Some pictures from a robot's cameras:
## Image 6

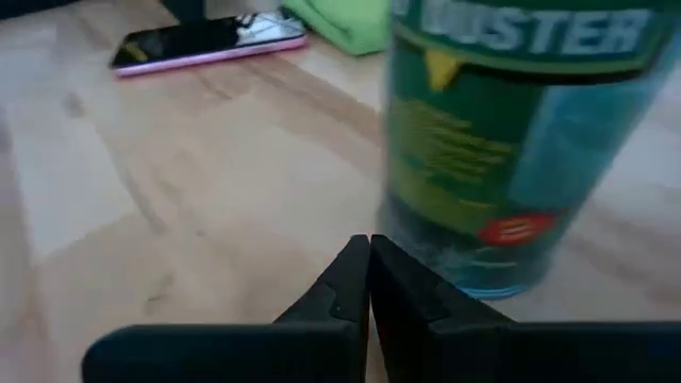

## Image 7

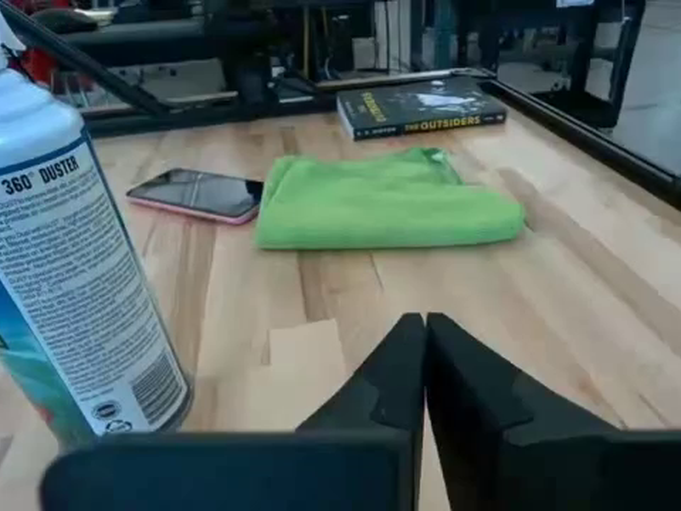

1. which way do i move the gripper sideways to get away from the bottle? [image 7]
Right
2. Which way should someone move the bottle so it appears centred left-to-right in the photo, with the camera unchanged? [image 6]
Left
